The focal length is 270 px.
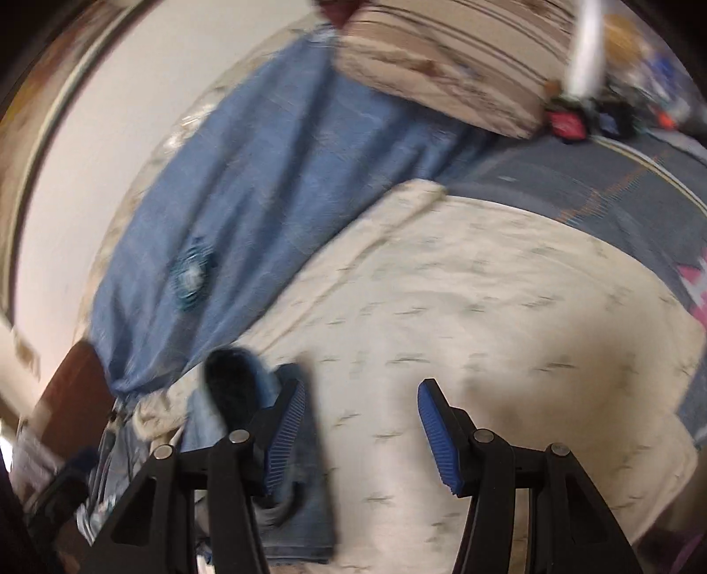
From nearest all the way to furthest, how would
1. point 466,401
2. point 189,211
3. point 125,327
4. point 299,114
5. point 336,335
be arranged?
point 466,401, point 336,335, point 299,114, point 189,211, point 125,327

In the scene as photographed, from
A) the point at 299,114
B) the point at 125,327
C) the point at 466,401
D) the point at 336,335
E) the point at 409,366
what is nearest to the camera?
the point at 466,401

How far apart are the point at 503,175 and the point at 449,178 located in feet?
0.491

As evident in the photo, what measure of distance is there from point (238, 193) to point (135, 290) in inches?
14.50

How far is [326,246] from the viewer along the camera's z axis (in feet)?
1.367

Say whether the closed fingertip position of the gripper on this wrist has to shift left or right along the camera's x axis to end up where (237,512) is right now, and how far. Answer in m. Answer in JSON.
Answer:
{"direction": "left", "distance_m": 0.029}

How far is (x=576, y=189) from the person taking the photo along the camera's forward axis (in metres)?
0.173

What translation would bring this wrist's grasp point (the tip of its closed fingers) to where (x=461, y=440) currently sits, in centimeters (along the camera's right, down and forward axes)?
(3.1, 0.4, -5.5)

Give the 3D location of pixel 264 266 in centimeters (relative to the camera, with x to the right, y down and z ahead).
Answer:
(-16.2, -7.6, 44.7)

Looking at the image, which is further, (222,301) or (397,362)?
(222,301)

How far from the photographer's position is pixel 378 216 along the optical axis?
34.9 cm

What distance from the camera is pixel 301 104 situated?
375 millimetres

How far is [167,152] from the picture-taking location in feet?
1.858

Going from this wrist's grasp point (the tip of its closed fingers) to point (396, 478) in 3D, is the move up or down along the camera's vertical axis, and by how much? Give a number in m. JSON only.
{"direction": "down", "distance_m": 0.069}

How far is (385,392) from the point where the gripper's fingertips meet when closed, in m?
0.070

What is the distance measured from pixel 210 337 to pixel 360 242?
1.231 feet

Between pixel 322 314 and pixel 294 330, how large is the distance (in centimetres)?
5.4

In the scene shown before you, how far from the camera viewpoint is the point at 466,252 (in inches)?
8.83

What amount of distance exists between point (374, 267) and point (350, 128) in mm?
285

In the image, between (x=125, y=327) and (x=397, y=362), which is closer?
(x=397, y=362)

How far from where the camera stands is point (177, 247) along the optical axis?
1.554 ft

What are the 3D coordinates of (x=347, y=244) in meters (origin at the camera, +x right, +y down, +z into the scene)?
(-0.015, -0.090, 0.362)

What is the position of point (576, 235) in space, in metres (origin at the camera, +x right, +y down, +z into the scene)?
(0.168, -0.058, 0.152)

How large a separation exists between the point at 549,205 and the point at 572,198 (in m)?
0.027

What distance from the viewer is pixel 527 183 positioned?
22.2 cm

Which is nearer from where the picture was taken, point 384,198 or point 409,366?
point 409,366

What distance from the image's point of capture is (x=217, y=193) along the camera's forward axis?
44.3cm
